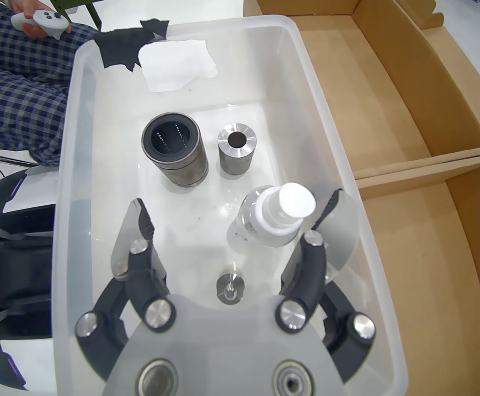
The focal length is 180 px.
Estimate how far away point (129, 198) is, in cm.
21.0
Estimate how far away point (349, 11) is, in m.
0.29
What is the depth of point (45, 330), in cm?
37.3
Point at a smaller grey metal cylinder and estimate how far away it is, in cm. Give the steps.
Pixel: (237, 153)
Endpoints: (218, 143), (253, 154)
Size in the image = sqrt((253 - 218)^2 + (154 - 143)^2) = 37 px
True size: about 3.5 cm
Depth = focal length * true size / size in the image = 180 * 3.5 / 37 = 17.0 cm
